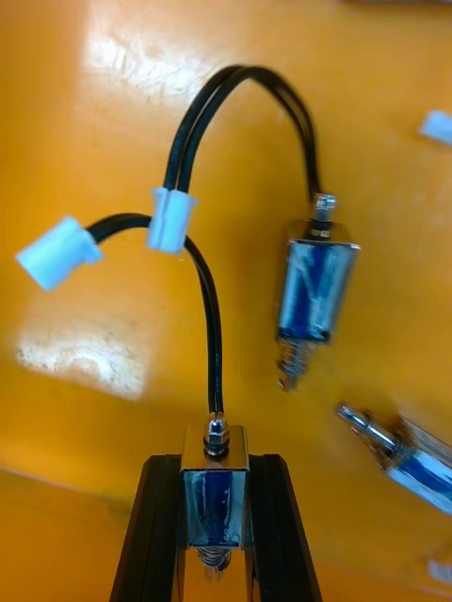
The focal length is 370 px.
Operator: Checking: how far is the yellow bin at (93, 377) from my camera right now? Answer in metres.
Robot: about 0.123 m
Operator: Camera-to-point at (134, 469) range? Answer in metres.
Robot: about 0.138 m
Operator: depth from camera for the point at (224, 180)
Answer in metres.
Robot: about 0.098 m
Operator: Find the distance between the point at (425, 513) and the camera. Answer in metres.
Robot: about 0.140 m
